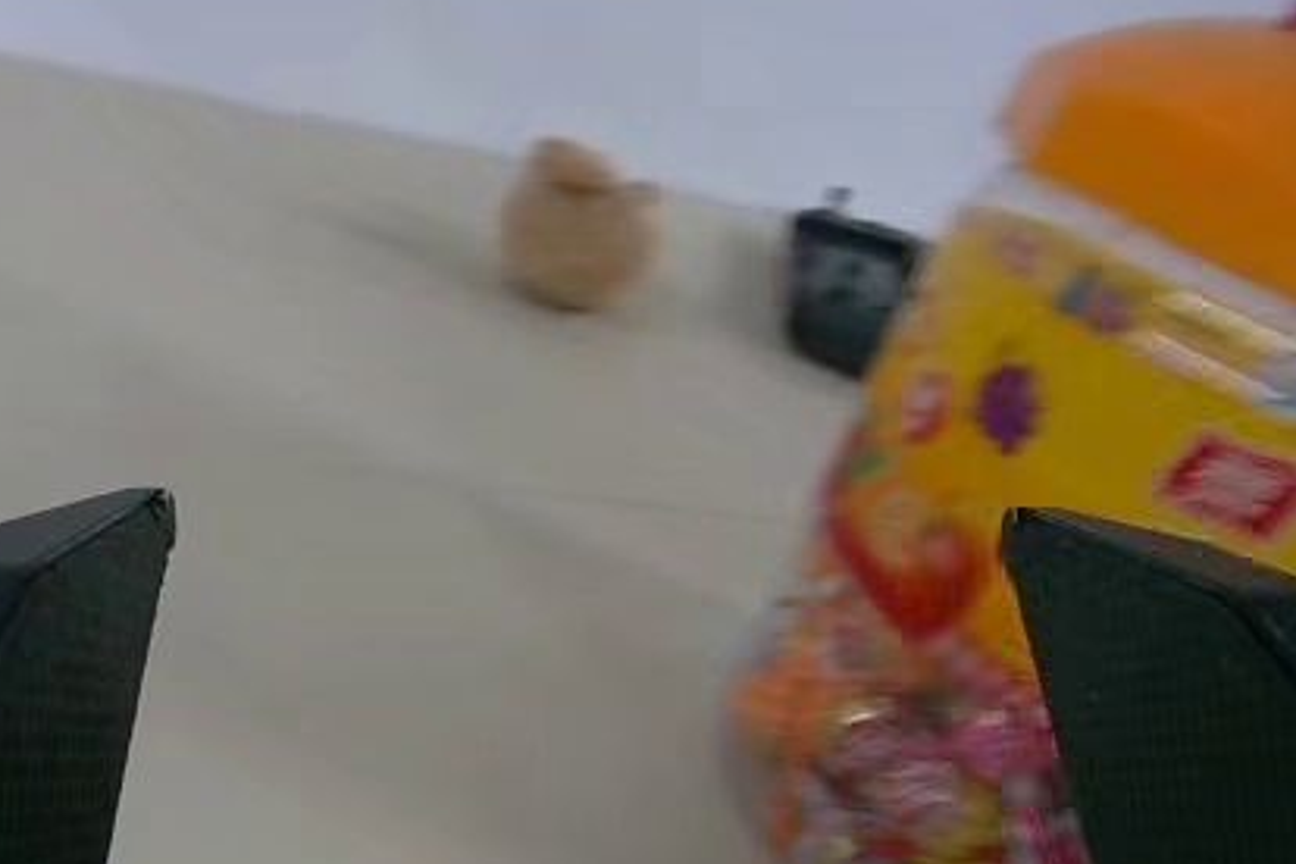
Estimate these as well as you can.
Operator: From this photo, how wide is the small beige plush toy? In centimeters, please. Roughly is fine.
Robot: 7 cm.
